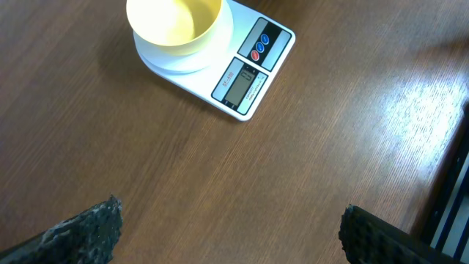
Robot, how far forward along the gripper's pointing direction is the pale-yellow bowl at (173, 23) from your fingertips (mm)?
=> approximately 293 millimetres
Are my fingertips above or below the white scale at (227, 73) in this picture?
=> below
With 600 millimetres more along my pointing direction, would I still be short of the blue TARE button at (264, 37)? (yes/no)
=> no
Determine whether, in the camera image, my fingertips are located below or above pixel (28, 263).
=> above
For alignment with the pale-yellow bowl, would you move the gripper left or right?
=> left
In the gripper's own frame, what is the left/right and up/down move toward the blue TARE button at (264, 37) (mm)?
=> right by 43 millimetres, up by 44 millimetres
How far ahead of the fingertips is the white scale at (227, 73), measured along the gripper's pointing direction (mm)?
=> approximately 262 millimetres
